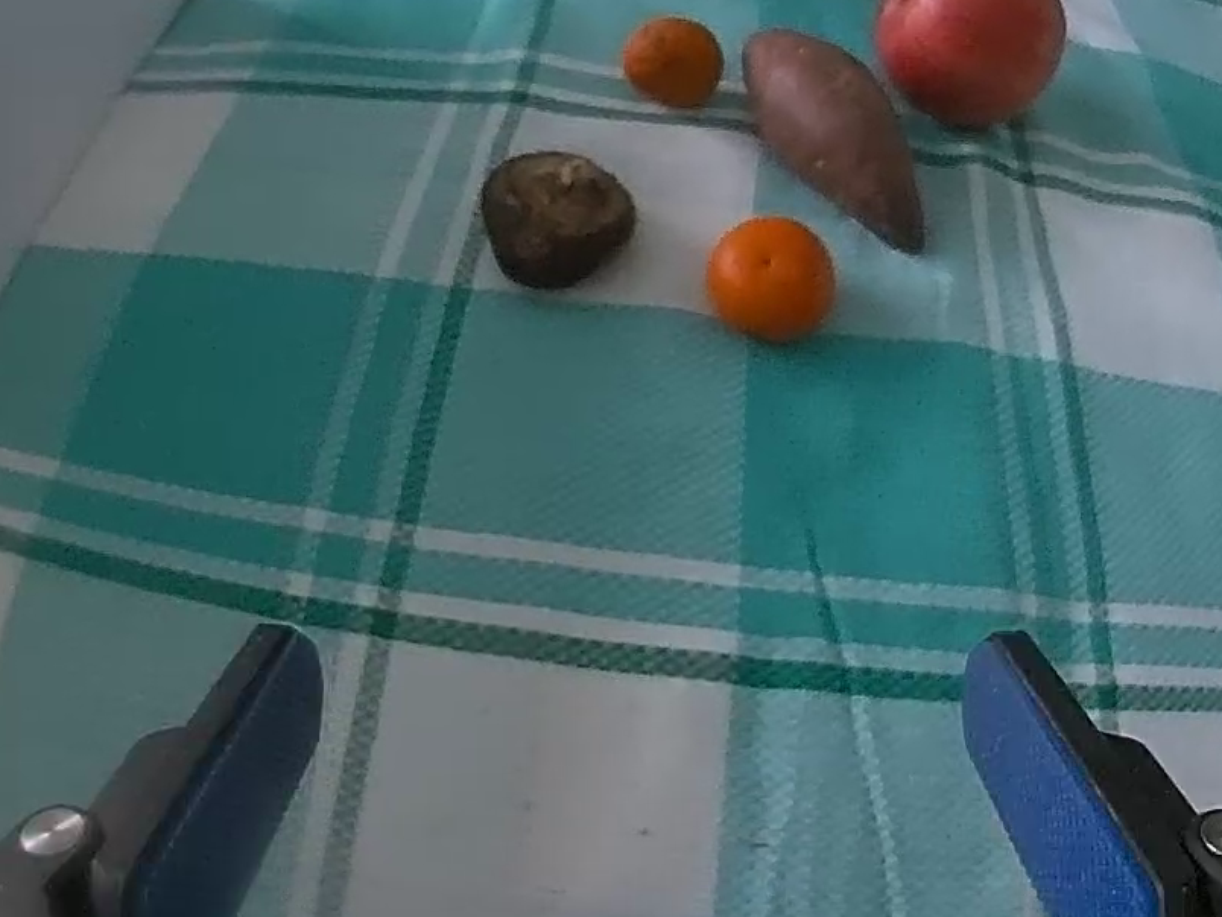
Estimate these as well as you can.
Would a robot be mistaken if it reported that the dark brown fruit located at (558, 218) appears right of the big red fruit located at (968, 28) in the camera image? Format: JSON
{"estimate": "yes"}
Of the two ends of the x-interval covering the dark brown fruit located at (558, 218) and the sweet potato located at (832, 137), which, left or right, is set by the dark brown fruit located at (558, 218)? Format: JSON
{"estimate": "left"}
